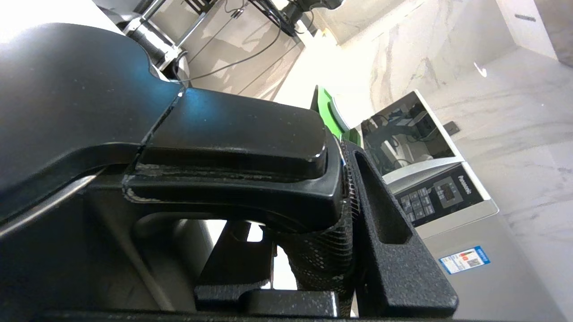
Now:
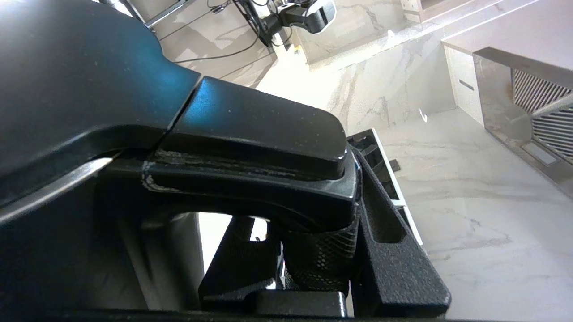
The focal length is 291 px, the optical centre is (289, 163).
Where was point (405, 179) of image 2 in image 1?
[467, 139]
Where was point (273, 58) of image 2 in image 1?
[301, 47]
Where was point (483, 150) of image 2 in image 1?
[561, 86]
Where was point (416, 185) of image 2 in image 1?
[481, 143]
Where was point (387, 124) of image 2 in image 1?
[437, 86]
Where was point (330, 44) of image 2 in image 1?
[358, 19]
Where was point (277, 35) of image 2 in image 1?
[300, 22]
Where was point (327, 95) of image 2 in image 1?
[365, 70]
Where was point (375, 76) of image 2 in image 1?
[412, 37]
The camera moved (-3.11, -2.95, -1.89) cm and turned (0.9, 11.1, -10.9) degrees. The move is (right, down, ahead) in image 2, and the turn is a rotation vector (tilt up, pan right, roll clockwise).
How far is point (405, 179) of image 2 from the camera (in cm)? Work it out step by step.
Match in image 1: (467, 139)
Lens distortion: small
With the camera's turn undone = (467, 139) rotated by (-0.9, -11.1, 10.9) degrees = (398, 171)
Disparity in y = 171 - 179 = -8 px, too small to triangulate
Depth ~ 117.9 cm
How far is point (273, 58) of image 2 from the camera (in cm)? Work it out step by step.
Match in image 1: (301, 47)
Lens distortion: small
With the camera's turn undone = (301, 47) rotated by (-0.9, -11.1, 10.9) degrees = (266, 51)
Disparity in x = 266 - 273 = -7 px, too small to triangulate
Depth ~ 136.0 cm
